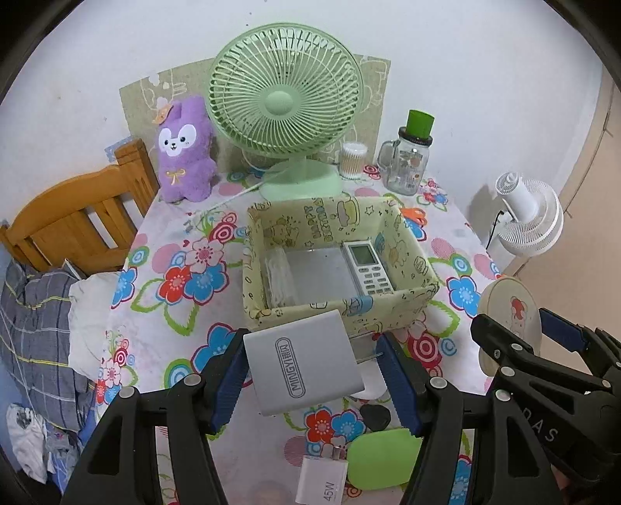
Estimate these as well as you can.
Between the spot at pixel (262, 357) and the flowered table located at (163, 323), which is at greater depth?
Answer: The flowered table located at (163, 323)
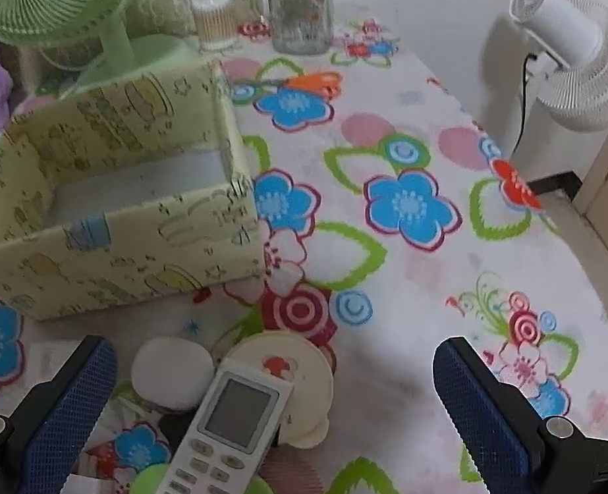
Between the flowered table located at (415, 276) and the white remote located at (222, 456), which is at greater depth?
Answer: The flowered table
